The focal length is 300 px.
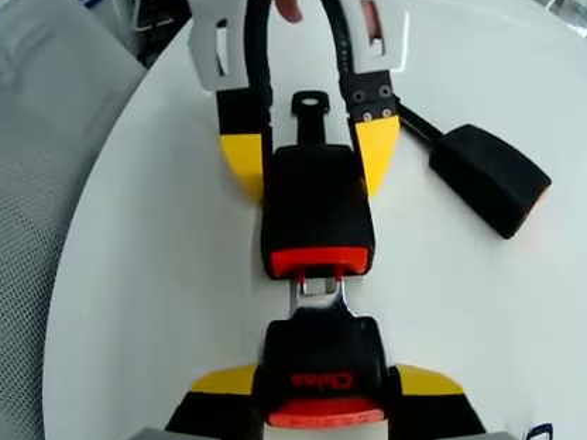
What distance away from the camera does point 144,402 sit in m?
0.12

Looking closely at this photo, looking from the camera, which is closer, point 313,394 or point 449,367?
point 313,394

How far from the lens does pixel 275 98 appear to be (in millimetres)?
230

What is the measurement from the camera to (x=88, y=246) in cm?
16.9

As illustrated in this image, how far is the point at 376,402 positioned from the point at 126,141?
0.25 m

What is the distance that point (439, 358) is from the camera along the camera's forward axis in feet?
0.39

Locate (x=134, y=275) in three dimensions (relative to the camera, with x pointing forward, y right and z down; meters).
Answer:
(0.155, -0.093, 0.031)

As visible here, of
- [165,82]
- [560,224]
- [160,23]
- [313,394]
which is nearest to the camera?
[313,394]

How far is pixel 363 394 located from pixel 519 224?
127 millimetres

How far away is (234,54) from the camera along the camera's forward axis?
11.6 centimetres

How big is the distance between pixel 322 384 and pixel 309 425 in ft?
0.06

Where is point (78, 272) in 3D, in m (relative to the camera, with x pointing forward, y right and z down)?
(0.159, -0.144, 0.032)

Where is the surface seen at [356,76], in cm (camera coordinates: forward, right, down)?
(12.0, 2.7, -6.4)

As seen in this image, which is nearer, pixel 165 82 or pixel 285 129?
pixel 285 129

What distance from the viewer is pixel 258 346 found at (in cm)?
13.2

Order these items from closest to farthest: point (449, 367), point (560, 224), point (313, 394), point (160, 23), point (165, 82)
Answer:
point (313, 394), point (449, 367), point (560, 224), point (165, 82), point (160, 23)

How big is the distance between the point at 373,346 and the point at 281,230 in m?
0.06

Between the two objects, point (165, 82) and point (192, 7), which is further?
point (165, 82)

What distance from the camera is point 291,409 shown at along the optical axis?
9.4 cm

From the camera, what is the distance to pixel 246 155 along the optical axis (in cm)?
14.2

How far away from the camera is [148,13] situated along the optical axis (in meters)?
1.27

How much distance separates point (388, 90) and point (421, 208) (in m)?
0.07

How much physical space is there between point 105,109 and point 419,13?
0.45m
